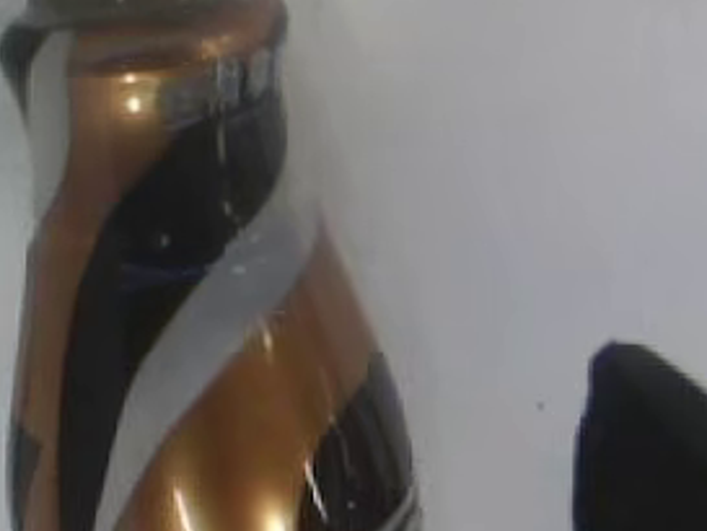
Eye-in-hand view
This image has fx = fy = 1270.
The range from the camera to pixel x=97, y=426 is 0.157 m.
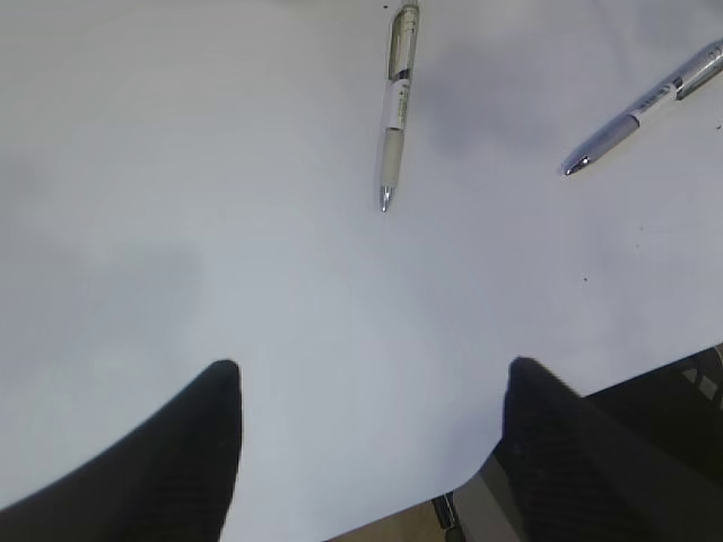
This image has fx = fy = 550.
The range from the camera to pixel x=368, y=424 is 0.359 m.
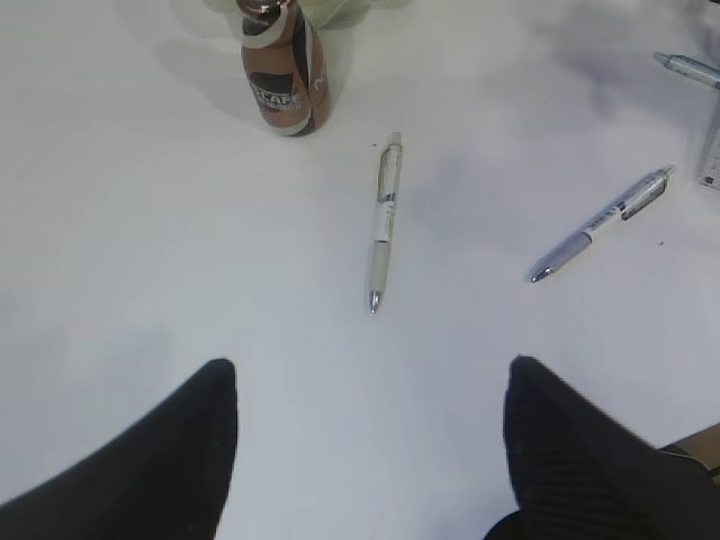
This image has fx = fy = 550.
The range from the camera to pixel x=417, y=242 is 0.425 m.
